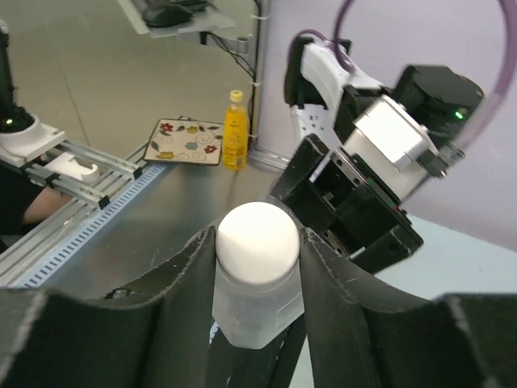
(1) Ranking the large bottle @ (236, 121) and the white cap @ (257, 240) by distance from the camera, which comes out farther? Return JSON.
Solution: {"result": "large bottle"}
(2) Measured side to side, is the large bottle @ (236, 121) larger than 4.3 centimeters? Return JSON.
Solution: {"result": true}
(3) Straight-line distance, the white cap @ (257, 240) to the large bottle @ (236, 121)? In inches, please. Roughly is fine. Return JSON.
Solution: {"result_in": 27}
